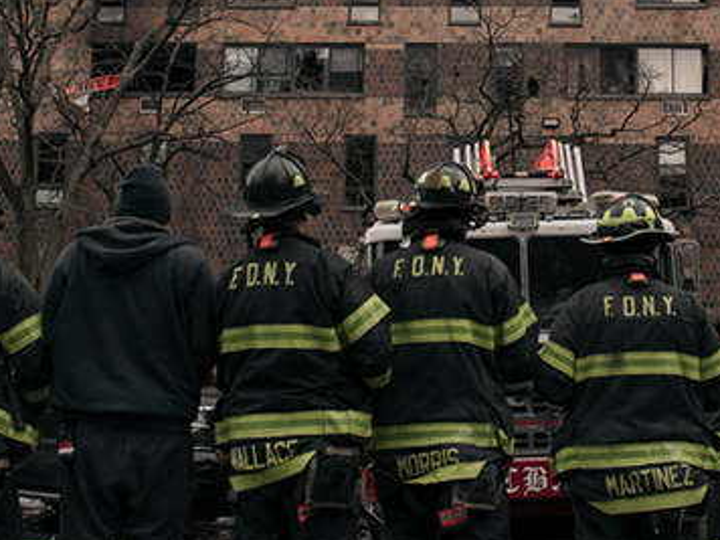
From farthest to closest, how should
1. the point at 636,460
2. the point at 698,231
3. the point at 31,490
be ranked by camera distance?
the point at 698,231 → the point at 31,490 → the point at 636,460

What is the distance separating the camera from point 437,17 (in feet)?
101

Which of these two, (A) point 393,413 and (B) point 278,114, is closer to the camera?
(A) point 393,413

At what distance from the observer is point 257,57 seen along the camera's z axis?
3033 cm

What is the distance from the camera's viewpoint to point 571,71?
3008 centimetres

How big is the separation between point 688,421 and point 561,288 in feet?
14.3

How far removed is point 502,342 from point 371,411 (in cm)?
65

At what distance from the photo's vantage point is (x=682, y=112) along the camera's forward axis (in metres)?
29.8

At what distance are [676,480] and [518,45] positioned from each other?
26457mm

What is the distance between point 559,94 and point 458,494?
26.0 metres

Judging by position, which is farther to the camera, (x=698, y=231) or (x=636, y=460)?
(x=698, y=231)

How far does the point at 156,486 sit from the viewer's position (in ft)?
16.3

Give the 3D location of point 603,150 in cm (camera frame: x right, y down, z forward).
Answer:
(610, -298, 2878)

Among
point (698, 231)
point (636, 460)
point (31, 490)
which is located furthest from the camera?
point (698, 231)

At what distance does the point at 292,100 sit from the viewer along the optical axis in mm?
30695

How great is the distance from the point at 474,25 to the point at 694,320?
1035 inches

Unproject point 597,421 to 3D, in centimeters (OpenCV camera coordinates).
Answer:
(104, 66, 502)

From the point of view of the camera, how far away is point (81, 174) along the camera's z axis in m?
24.5

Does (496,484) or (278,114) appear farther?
(278,114)

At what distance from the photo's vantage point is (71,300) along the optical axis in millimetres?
5224

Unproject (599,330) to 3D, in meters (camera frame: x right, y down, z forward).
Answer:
(1.07, 0.27, 5.15)

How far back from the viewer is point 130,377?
5026 mm

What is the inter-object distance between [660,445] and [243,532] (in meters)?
1.79
